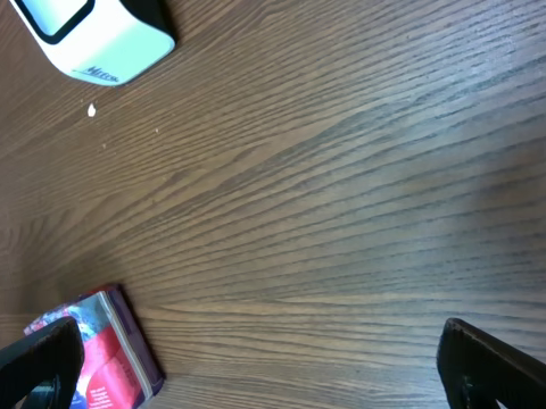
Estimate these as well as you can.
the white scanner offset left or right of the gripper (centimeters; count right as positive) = -11.1
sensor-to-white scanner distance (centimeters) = 26.0
